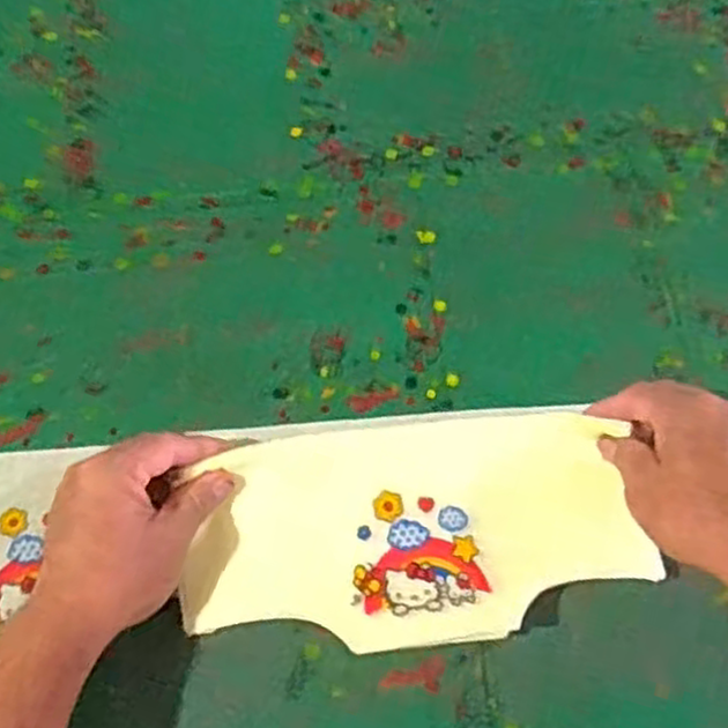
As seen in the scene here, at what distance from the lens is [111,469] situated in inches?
18.80

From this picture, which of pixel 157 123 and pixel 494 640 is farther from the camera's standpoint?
pixel 157 123

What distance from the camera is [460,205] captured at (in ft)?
2.170

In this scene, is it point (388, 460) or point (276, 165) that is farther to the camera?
point (276, 165)

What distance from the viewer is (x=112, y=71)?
0.694 metres

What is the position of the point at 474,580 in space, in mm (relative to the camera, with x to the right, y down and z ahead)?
(66, 131, 522)

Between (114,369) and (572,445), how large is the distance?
1.029ft

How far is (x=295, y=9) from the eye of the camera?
0.730m

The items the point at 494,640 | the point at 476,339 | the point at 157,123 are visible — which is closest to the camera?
the point at 494,640

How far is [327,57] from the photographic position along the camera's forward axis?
0.712m

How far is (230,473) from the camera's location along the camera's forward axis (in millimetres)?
533

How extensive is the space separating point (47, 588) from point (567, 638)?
0.310 m

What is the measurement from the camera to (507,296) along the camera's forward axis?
0.632 m

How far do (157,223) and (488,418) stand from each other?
0.292m

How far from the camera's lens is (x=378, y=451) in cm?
55.0

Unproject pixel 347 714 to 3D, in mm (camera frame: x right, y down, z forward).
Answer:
(-10, 210, 507)

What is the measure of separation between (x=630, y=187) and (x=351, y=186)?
8.18 inches

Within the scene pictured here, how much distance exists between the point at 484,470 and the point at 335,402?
11.1 centimetres

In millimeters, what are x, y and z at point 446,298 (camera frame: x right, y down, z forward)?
(58, -46, 629)

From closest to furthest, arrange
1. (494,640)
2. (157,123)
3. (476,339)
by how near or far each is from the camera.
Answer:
(494,640) < (476,339) < (157,123)

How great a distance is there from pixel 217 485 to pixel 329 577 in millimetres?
89

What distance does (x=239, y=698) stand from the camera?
50.5 centimetres
